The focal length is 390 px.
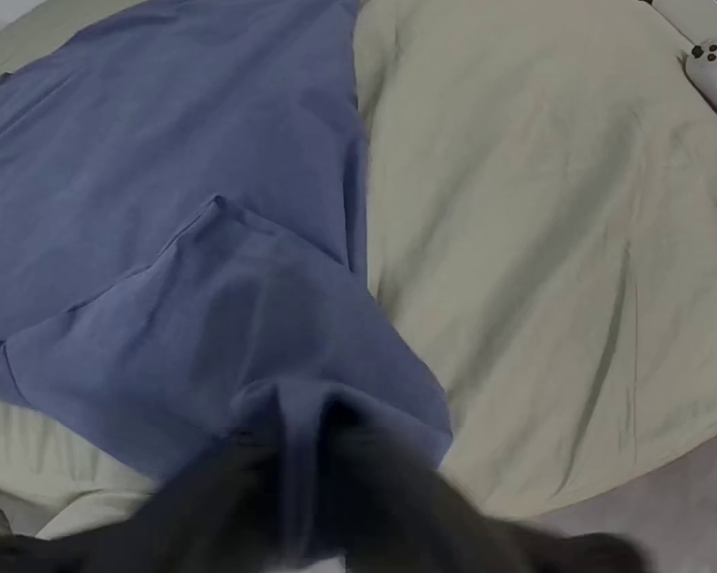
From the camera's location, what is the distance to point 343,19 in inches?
10.70

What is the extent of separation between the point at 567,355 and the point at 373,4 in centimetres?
34.1

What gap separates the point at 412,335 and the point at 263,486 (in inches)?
3.94

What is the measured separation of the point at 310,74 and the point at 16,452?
0.980ft

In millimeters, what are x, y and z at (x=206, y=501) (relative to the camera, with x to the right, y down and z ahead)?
(-28, 42, 64)

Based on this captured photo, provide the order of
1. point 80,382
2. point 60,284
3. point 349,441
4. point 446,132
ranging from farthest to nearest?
point 446,132
point 60,284
point 80,382
point 349,441

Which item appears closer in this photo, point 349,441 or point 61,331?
point 349,441

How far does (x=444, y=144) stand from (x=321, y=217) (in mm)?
88

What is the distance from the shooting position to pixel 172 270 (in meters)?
0.17

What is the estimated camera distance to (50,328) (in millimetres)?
161

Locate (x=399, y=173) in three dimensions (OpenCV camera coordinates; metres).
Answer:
(0.023, -0.061, 0.204)

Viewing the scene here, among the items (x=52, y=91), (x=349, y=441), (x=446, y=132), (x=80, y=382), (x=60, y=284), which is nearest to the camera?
(x=349, y=441)

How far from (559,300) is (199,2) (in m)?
0.39

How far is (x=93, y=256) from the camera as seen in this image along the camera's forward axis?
0.18m

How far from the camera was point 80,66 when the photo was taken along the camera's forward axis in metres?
0.26

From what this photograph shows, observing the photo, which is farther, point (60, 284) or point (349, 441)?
point (60, 284)

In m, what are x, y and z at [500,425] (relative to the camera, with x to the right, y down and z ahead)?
(0.058, 0.055, 0.144)

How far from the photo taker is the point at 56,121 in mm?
234

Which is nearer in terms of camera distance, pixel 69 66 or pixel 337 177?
pixel 337 177

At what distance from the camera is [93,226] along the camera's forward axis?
18.6 cm

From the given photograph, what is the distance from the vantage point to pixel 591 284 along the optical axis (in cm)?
16.7

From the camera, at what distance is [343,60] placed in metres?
0.25

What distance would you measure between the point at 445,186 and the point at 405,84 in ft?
0.31
